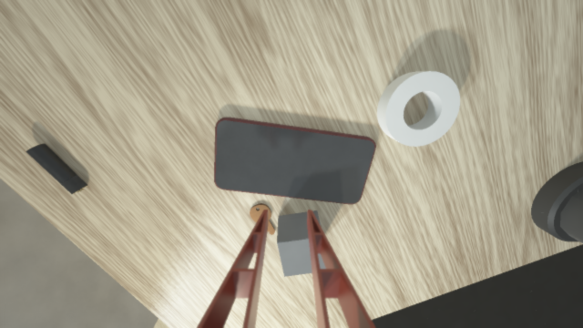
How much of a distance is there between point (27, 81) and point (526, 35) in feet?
1.373

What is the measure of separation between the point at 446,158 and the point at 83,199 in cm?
37.2

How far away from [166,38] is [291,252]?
21.1 centimetres

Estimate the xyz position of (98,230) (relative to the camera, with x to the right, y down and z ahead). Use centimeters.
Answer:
(-21.1, 7.2, 24.5)

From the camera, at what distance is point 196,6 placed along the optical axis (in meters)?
0.172

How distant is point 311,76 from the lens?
192 millimetres

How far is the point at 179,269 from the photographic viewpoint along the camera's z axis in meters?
0.268

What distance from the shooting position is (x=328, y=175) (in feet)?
0.716

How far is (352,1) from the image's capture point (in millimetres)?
173

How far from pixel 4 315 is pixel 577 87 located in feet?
2.526

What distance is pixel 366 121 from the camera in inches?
8.19

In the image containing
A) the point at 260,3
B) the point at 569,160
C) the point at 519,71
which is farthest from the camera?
the point at 569,160

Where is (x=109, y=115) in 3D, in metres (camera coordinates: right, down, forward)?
(-0.163, -0.044, 0.200)

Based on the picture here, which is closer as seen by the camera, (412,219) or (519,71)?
(519,71)

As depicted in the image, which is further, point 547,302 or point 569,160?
point 547,302

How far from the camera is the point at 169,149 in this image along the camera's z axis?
21.3cm

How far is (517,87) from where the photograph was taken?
20.0 centimetres

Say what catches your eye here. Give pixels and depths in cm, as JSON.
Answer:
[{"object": "battery", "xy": [56, 168], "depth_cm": 20.5}, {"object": "phone", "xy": [291, 160], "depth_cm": 21.2}, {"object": "block", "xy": [295, 244], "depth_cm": 20.5}, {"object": "key", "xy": [257, 212], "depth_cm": 23.8}]
